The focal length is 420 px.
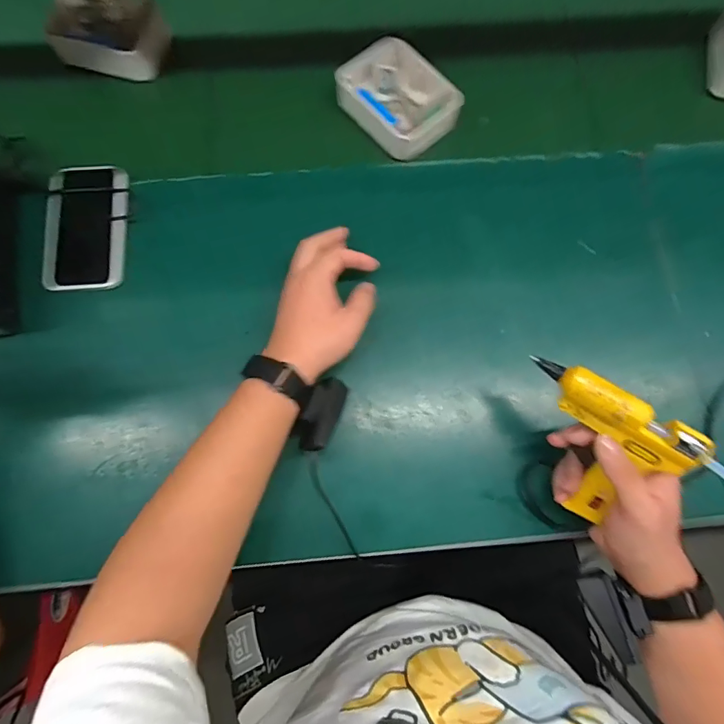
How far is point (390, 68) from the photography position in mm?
526

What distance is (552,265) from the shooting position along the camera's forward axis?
20.07 inches

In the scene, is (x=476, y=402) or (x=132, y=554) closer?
(x=132, y=554)

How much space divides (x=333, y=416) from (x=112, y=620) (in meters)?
0.224

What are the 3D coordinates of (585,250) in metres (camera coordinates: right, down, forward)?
(0.263, -0.132, 0.499)

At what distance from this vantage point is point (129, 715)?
0.238 meters

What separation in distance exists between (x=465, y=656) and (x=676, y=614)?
0.181 metres

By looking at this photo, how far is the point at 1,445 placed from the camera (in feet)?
1.659

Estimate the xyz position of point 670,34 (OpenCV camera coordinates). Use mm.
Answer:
(415, -442, 572)

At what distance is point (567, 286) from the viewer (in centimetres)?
50.3

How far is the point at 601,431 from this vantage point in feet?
1.185

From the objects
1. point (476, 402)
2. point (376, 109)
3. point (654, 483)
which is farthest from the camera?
point (376, 109)

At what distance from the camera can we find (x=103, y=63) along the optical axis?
0.525 metres

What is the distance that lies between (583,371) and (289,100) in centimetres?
50.8

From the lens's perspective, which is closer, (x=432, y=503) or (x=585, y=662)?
(x=432, y=503)

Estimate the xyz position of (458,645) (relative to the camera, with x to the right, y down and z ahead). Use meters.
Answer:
(0.092, 0.269, 0.400)

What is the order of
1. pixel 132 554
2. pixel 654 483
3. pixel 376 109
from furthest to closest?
pixel 376 109 → pixel 654 483 → pixel 132 554

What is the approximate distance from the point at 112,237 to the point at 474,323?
1.408 ft

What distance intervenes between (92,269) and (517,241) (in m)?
0.498

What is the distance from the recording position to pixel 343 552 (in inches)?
15.93

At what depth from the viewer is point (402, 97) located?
1.685 ft

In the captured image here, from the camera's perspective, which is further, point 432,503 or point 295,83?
point 295,83

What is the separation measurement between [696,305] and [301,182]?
1.711 feet
